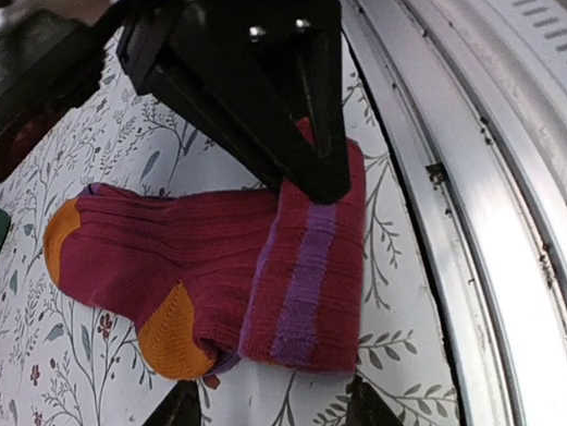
Question: between the spot at pixel [311, 345] and the spot at pixel [206, 288] which is further from camera
Answer: I think the spot at pixel [206, 288].

Question: between the spot at pixel [504, 414] and the spot at pixel [71, 307] which is further from camera
Answer: I think the spot at pixel [71, 307].

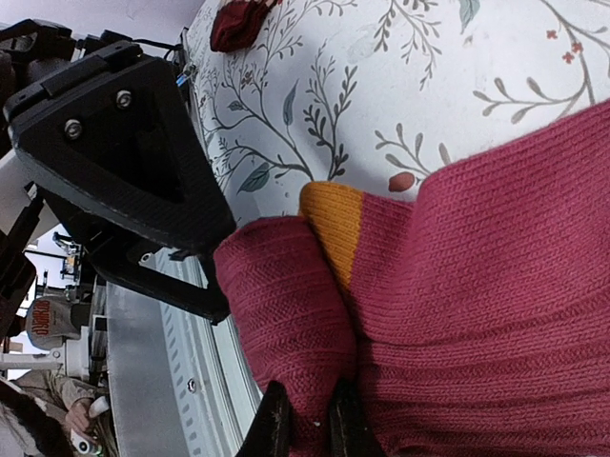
Question: between the spot at pixel [297, 429] and the spot at pixel [51, 74] which is further from camera
Answer: I think the spot at pixel [51, 74].

Question: between the spot at pixel [70, 112] and the spot at pixel [106, 254] which is further from camera
Answer: I think the spot at pixel [106, 254].

